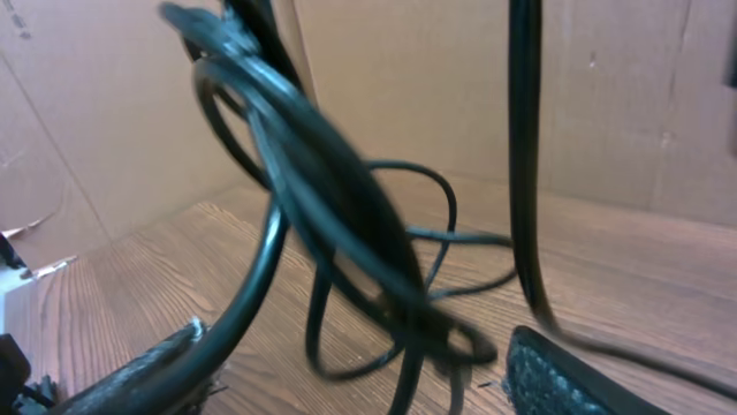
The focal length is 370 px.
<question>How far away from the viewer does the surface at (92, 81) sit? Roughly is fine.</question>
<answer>75 cm</answer>
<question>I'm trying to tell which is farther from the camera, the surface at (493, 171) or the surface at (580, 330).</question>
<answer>the surface at (493, 171)</answer>
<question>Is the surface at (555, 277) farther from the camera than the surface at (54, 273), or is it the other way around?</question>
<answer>the surface at (54, 273)</answer>
